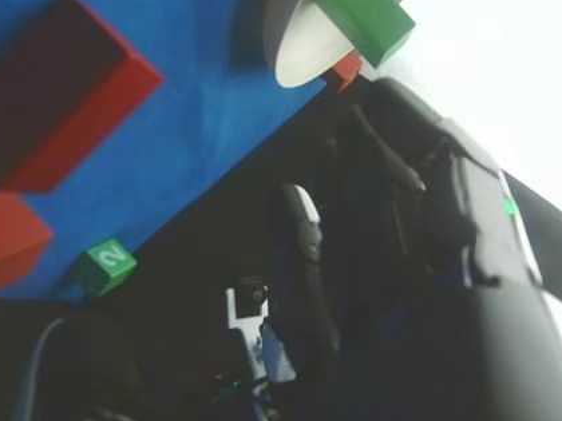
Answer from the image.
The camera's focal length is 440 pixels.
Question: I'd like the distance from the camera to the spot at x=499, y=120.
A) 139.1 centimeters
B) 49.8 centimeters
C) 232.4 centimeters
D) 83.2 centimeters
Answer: B) 49.8 centimeters

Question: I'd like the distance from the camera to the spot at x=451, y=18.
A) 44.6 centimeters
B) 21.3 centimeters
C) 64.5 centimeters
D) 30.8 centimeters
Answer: A) 44.6 centimeters

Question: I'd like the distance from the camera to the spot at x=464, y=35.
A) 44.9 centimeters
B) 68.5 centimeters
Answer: A) 44.9 centimeters

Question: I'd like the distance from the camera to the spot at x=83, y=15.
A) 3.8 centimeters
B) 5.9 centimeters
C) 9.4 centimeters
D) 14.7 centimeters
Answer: D) 14.7 centimeters

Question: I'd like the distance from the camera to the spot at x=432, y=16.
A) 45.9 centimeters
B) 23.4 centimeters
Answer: A) 45.9 centimeters

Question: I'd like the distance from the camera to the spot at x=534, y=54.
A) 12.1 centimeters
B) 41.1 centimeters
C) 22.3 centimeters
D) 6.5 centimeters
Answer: B) 41.1 centimeters

